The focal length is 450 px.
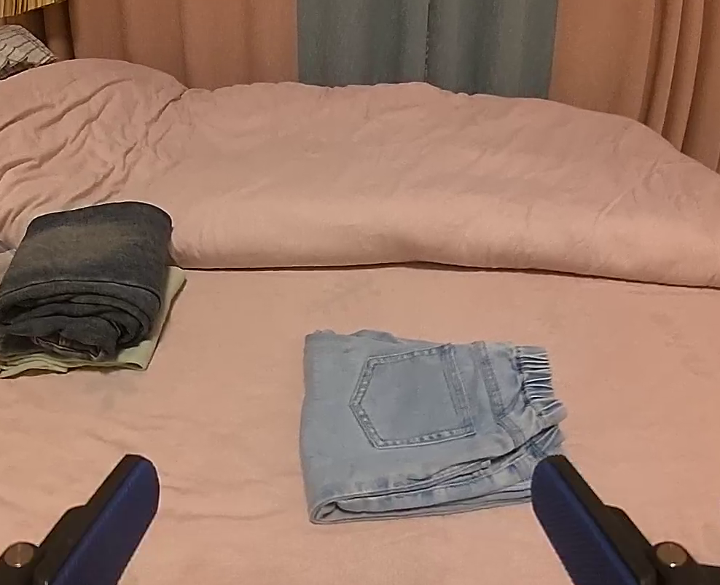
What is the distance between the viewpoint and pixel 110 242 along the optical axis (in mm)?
467

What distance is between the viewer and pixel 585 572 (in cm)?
7.8

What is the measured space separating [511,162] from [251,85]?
718 mm

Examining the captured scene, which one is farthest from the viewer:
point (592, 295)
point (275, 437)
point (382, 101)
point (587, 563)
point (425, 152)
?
point (382, 101)

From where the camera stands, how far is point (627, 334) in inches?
19.63

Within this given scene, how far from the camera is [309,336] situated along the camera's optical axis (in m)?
0.453

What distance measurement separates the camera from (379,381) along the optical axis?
0.411 m

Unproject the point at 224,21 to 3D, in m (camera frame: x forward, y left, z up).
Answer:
(1.078, 0.376, 0.783)

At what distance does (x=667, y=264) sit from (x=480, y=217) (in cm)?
30.9

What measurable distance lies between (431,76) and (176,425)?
1111 millimetres

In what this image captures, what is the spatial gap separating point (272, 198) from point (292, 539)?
0.441 metres

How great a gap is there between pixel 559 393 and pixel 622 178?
0.528m

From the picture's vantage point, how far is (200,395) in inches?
16.60

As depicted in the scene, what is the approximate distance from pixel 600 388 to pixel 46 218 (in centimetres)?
70.0

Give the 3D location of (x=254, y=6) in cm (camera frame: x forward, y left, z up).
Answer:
(105.7, 28.4, 81.2)

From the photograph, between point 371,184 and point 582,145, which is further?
point 582,145

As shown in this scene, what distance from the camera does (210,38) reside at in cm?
110.1

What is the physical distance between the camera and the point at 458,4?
3.311 ft

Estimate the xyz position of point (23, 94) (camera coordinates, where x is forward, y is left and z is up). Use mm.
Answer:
(644, 657, 414)

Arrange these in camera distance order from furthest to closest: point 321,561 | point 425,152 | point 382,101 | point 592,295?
1. point 382,101
2. point 425,152
3. point 592,295
4. point 321,561

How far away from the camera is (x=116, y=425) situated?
38.0 cm

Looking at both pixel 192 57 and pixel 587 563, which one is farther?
pixel 192 57

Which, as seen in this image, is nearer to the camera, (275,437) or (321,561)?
(321,561)
